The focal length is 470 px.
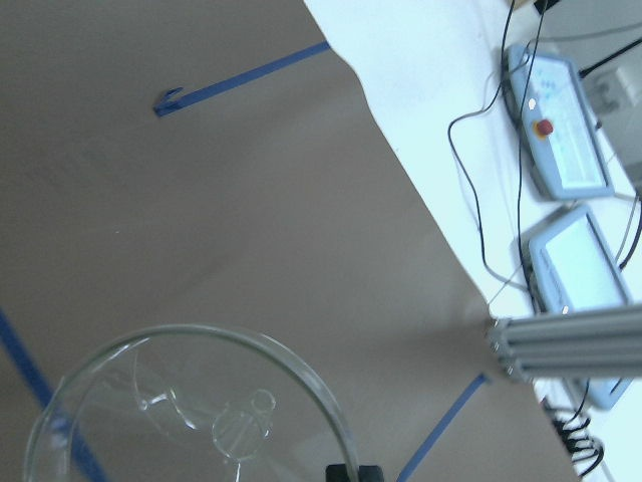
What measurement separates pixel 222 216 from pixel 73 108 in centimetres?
14.2

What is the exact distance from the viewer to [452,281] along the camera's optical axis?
517 millimetres

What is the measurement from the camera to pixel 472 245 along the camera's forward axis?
0.681 meters

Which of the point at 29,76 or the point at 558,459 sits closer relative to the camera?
the point at 29,76

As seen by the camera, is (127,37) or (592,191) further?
(592,191)

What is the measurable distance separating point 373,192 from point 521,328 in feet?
0.698

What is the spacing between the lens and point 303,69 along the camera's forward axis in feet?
1.601

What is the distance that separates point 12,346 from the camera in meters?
0.309

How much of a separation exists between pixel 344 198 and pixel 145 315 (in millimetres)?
221

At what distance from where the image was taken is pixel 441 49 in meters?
0.774

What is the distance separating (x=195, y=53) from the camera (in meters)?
0.431

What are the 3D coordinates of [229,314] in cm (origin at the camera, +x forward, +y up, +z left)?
(38.3, -5.9, 7.6)

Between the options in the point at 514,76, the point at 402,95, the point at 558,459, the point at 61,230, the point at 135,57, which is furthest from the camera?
the point at 514,76

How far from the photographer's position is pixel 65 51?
1.233 feet

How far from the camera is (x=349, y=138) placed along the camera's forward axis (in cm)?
49.5

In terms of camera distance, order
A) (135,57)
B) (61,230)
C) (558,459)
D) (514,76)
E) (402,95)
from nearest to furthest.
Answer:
(61,230) → (135,57) → (558,459) → (402,95) → (514,76)

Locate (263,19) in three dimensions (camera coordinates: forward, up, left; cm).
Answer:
(48.0, 23.0, 5.9)

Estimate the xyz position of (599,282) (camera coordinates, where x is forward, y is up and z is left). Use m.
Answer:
(0.804, -0.069, -0.481)

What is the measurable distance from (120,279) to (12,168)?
0.363 feet

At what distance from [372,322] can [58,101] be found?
32.9cm

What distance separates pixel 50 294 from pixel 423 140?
0.533m

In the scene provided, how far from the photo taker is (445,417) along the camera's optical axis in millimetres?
465

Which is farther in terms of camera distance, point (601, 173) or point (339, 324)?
point (601, 173)
